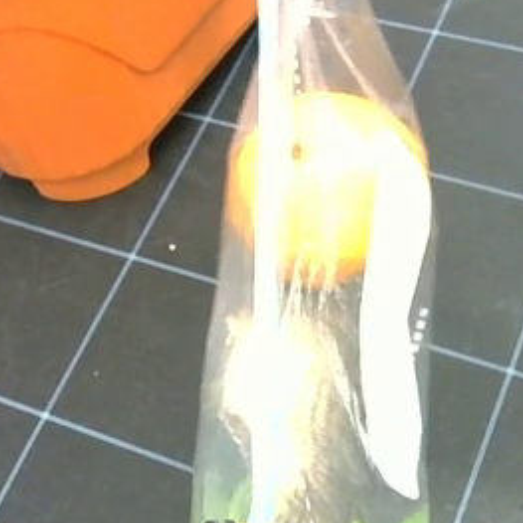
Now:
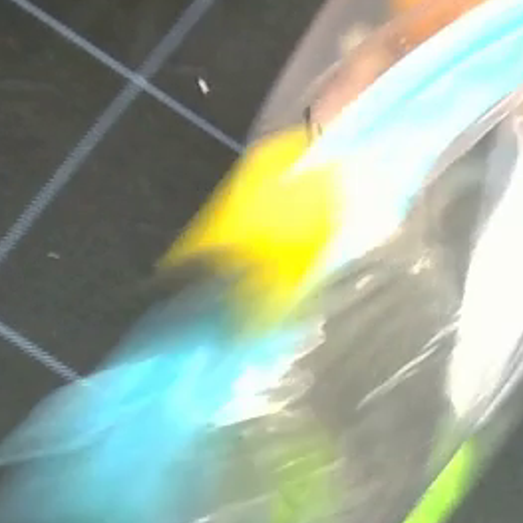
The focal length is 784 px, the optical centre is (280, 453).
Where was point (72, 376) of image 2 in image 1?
[119, 443]
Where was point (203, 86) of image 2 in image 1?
[172, 247]
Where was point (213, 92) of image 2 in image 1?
[179, 248]
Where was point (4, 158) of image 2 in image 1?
[59, 325]
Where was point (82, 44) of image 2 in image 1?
[94, 246]
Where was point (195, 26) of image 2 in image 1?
[161, 214]
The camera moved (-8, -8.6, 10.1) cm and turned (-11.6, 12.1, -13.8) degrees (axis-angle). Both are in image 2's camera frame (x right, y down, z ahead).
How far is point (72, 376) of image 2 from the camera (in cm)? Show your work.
In image 1: (119, 443)
Lens distortion: small
With the camera's turn undone = (119, 443) rotated by (11.6, -12.1, 13.8) degrees = (-43, 212)
Parallax in y = 212 - 376 = -164 px
Pixels from centre = 212 - 453 = -241 px
Depth = (focal length × move down - pixels from centre × move ahead) / parallax = (784 × (-8.6) - (-241) × 10.1) / (-164) = (-6742.4 - (-2434.1)) / (-164) = -4308.3 / (-164) = 26.3 cm
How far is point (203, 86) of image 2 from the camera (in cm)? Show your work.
In image 1: (172, 247)
Lens distortion: small
With the camera's turn undone = (172, 247) rotated by (11.6, -12.1, 13.8) degrees = (61, 6)
Parallax in x = 61 - 203 = -142 px
Pixels from centre = 61 - 280 = -219 px
Depth = (focal length × move right - pixels from centre × move ahead) / parallax = (784 × (-8) - (-219) × 10.1) / (-142) = (-6272 - (-2211.9)) / (-142) = -4060.1 / (-142) = 28.6 cm
